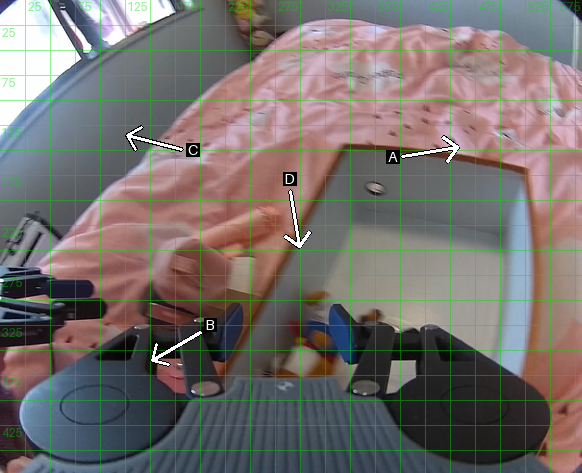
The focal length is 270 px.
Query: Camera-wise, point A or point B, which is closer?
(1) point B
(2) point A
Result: (1)
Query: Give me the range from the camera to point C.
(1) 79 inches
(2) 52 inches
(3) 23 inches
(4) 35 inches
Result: (2)
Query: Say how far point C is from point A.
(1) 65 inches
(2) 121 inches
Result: (1)
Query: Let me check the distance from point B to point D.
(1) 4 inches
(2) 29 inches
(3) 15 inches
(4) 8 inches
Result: (4)
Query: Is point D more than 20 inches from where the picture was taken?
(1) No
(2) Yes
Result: (1)
